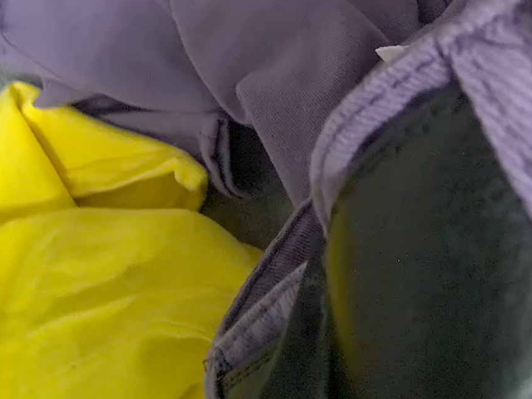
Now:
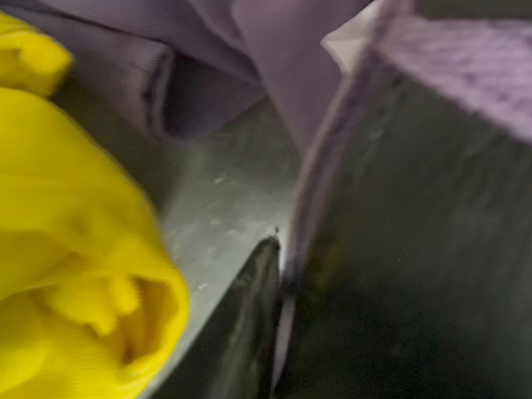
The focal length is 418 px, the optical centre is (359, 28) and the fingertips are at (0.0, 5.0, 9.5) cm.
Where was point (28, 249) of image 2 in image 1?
[194, 351]
